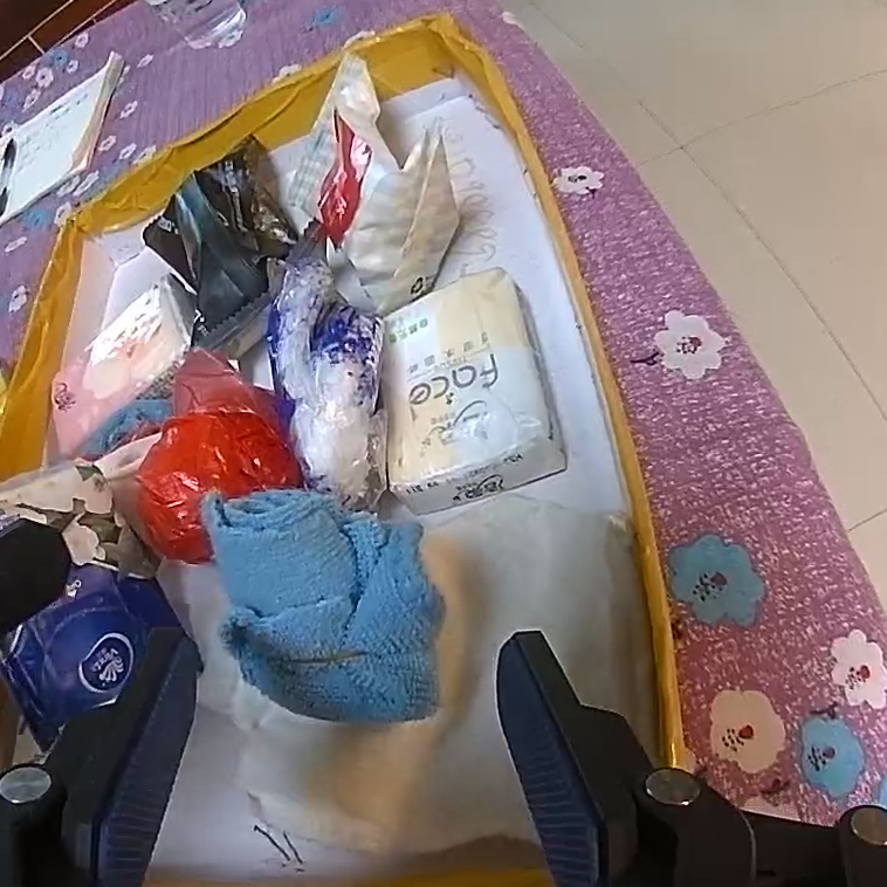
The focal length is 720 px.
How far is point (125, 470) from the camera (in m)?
0.21
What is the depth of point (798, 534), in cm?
15.9
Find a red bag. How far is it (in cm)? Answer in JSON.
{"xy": [226, 444], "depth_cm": 20.0}
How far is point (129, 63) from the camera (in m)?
0.58
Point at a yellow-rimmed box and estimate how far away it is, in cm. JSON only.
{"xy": [421, 53], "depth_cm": 28.1}
